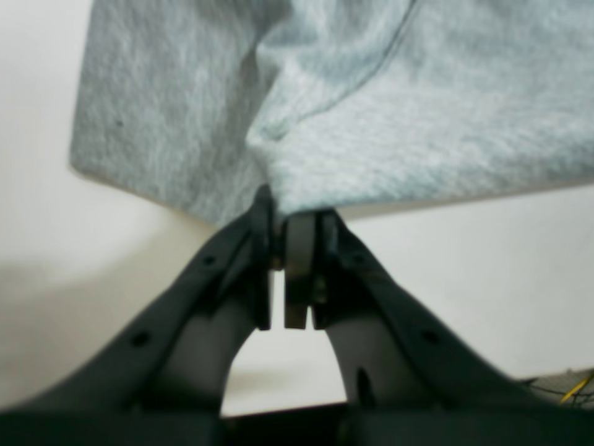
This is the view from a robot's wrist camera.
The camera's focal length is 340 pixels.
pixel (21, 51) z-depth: 18.7 cm.
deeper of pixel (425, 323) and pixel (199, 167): Pixel (199, 167).
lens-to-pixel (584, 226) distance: 15.3 cm.
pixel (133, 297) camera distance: 20.2 cm.
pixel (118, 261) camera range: 20.0 cm.
